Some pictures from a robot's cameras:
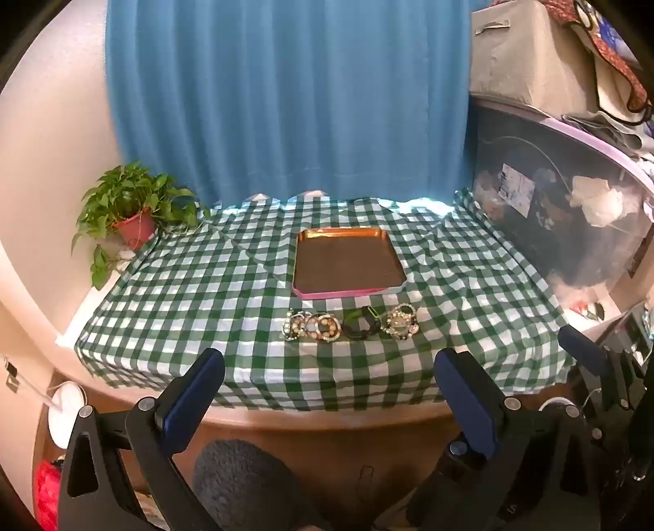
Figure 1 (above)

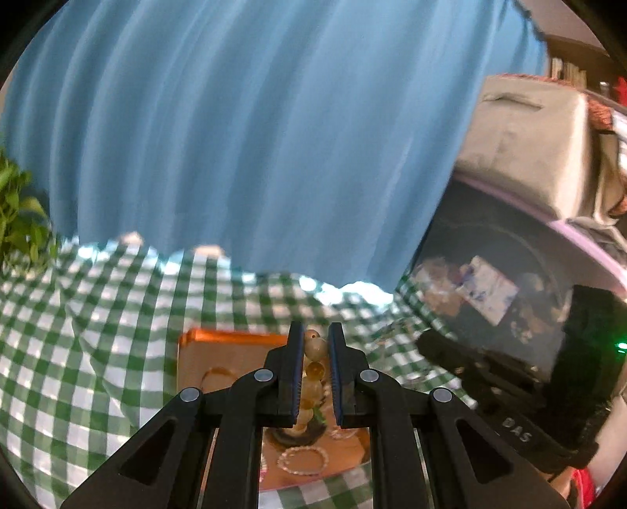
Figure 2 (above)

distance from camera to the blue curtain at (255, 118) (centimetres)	41
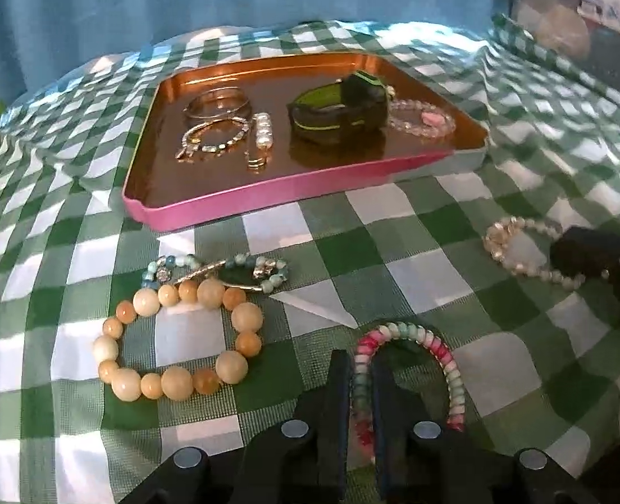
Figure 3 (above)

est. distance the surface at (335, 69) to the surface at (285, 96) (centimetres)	10
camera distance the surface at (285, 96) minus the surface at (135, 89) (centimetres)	-6
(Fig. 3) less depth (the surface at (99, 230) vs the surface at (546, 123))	surface at (99, 230)
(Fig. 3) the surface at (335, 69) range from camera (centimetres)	36
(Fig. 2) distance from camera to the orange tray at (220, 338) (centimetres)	36
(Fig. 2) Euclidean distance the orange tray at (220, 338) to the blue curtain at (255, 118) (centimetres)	42
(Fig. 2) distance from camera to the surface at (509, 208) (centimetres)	42
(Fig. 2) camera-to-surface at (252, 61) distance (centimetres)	34
